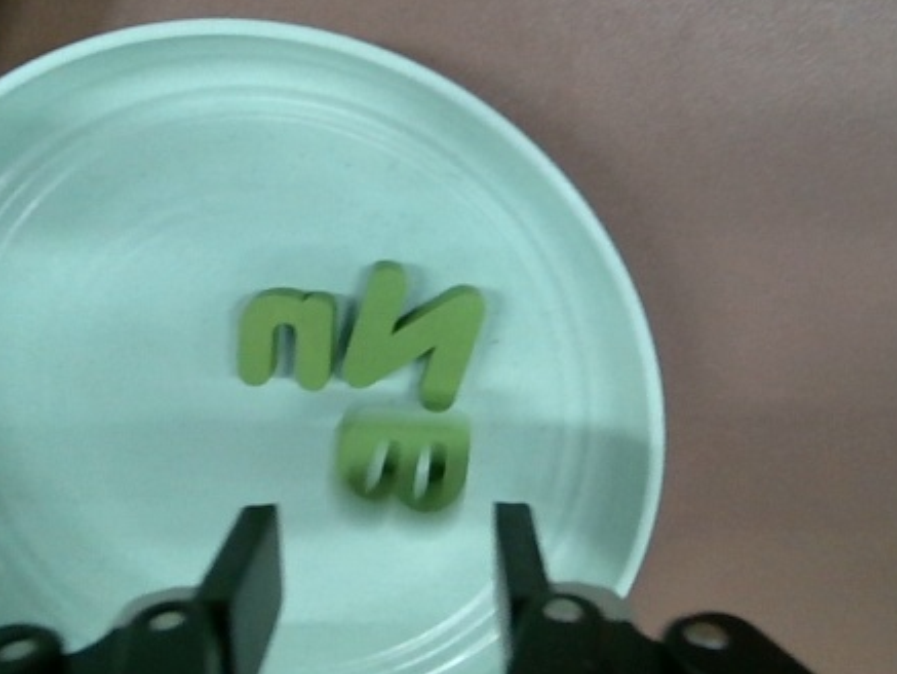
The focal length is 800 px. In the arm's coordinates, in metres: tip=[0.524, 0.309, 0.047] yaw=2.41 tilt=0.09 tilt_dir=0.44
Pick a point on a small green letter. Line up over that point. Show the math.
Small green letter: pixel (407, 455)
Going straight down, the gripper lands at: (399, 452)
Error right in the picture ~ 0.002 m
Error up in the picture ~ -0.001 m
Picture right, in the arm's axes = (cos(yaw), sin(yaw)) = (cos(2.41), sin(2.41)) = (-0.744, 0.668)
Picture up, in the arm's axes = (-sin(yaw), cos(yaw)) = (-0.668, -0.744)
Move = error right * picture right + error up * picture up = 0.002 * (-0.744, 0.668) + (-0.001) * (-0.668, -0.744) = (-0.001, 0.002) m
New position = tip + move = (0.524, 0.309) + (-0.001, 0.002) = (0.523, 0.311) m
Distance to move = sqrt((-0.001)**2 + 0.002**2) = 0.002 m
Lined up to begin with (within 0.02 m)? 0.002 < 0.02, so yes
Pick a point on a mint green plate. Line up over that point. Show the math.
Mint green plate: pixel (52, 442)
Going straight down, the gripper lands at: (399, 452)
Error right in the picture ~ -0.094 m
Error up in the picture ~ -0.001 m
Picture right, in the arm's axes = (cos(yaw), sin(yaw)) = (cos(2.41), sin(2.41)) = (-0.744, 0.668)
Picture up, in the arm's axes = (-sin(yaw), cos(yaw)) = (-0.668, -0.744)
Move = error right * picture right + error up * picture up = -0.094 * (-0.744, 0.668) + (-0.001) * (-0.668, -0.744) = (0.071, -0.062) m
New position = tip + move = (0.524, 0.309) + (0.071, -0.062) = (0.595, 0.247) m
Distance to move = sqrt(0.071**2 + (-0.062)**2) = 0.094 m
Lined up to begin with (within 0.02 m)? 0.094 >= 0.02, so no
